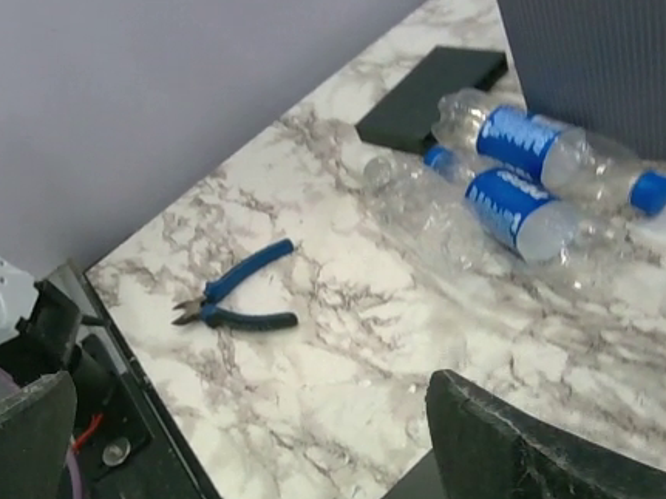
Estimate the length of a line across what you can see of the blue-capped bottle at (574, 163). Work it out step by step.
Real span ~ 23.1 cm
Edges: (439, 103), (665, 205)
Apparent span = sqrt((665 - 439)**2 + (205 - 103)**2) = 248 px
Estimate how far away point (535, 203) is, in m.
0.47
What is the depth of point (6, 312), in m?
0.51
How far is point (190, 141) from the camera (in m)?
0.86
